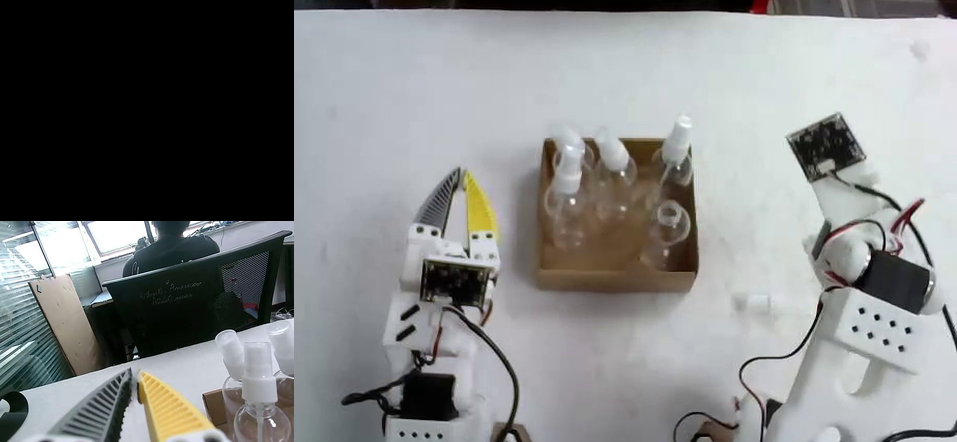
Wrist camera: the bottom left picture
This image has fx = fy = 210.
Query: how far away is the office chair at pixel 197,299 from the camera in this shot
Tell me briefly.
Result: Estimated at 57.8 cm.
Query: Depth of the leaning cardboard sheet at pixel 64,322 from the viewer? Tell me briefly.
Result: Approximately 111.2 cm.
Query: Going by depth from the camera, is the capped bottles at pixel 257,382 the nearer one relative to the spot at 13,351?
Result: yep
Query: For my depth test, please say which of the spot at 36,379 and the spot at 242,373 is the farther object. Tell me briefly.
Result: Probably the spot at 36,379.
